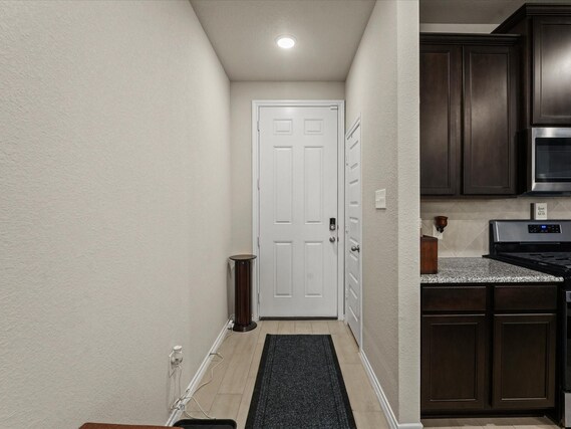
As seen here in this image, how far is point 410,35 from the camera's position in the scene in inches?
66.6

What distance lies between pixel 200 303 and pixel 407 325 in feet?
4.91

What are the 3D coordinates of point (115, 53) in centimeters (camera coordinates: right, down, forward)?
(-69, -66, 132)

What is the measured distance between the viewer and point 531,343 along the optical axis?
5.80ft

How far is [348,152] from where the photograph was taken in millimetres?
3353

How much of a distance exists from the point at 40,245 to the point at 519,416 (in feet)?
8.56

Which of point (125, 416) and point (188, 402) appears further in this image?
point (188, 402)

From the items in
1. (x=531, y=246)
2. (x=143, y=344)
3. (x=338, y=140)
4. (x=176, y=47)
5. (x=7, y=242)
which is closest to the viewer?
(x=7, y=242)

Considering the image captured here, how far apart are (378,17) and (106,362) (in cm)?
246

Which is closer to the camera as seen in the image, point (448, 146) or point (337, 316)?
point (448, 146)

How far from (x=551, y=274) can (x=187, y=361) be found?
232 cm

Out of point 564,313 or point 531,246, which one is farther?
point 531,246

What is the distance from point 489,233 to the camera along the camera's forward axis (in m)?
2.43

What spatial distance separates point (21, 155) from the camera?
0.86 m

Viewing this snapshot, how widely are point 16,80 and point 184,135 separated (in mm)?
1281

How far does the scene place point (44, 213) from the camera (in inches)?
36.8

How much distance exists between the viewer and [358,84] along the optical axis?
279cm

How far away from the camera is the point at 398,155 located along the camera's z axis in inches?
67.5

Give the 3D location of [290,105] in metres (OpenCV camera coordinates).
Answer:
(0.06, -1.24, 3.58)

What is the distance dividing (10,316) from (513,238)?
2897mm

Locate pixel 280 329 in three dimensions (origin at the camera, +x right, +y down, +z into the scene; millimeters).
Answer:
(-50, 1226, 3378)

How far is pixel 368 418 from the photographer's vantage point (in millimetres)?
1931

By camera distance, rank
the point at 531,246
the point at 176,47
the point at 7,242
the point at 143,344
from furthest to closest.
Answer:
the point at 531,246, the point at 176,47, the point at 143,344, the point at 7,242
